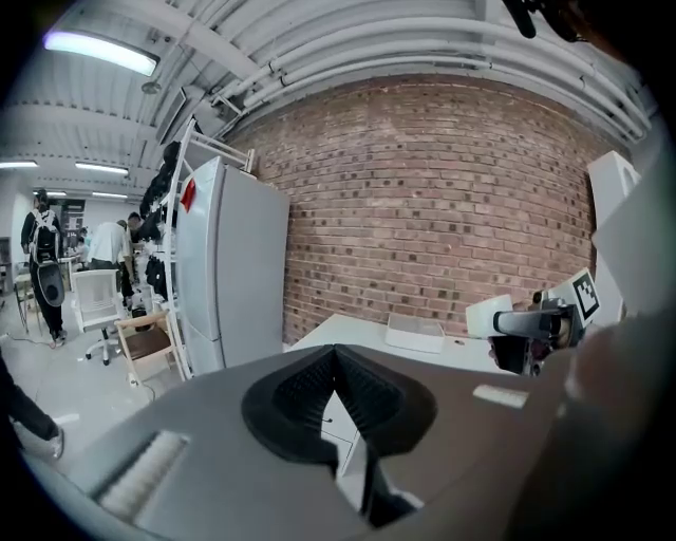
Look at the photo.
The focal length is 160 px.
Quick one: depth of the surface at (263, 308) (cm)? The camera is 93.7 cm from the surface at (263, 308).
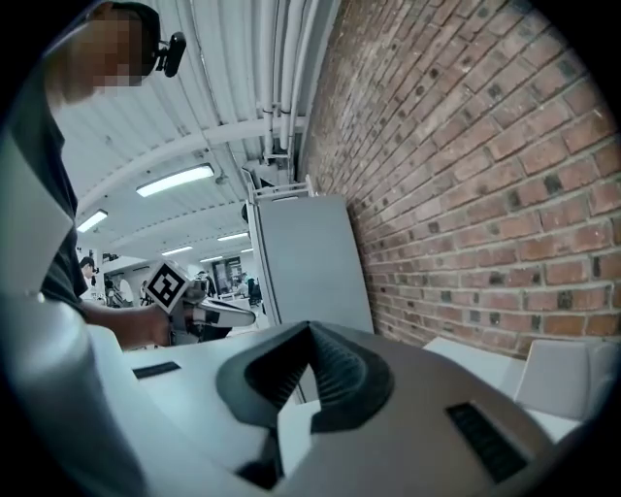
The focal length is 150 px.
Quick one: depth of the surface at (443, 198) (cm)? The camera is 34.2 cm from the surface at (443, 198).
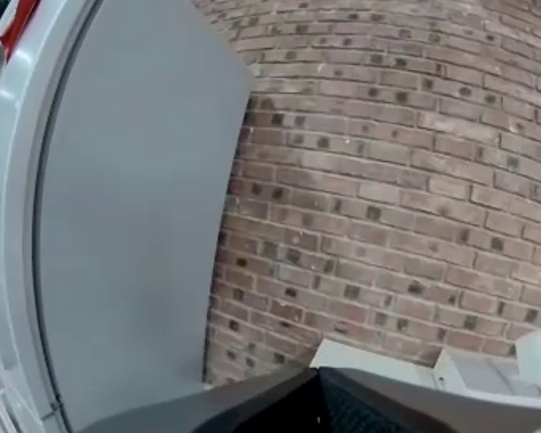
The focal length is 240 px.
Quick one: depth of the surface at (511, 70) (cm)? The camera is 46.9 cm from the surface at (511, 70).
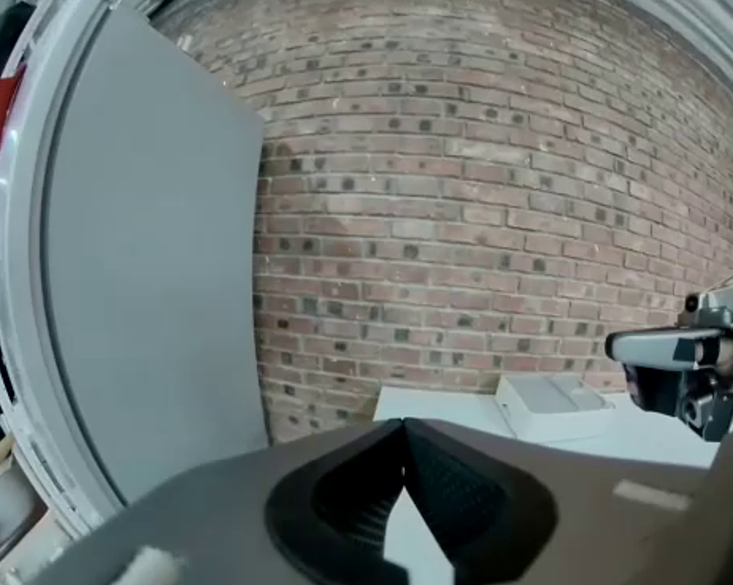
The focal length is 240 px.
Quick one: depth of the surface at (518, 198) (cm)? The camera is 55.3 cm from the surface at (518, 198).
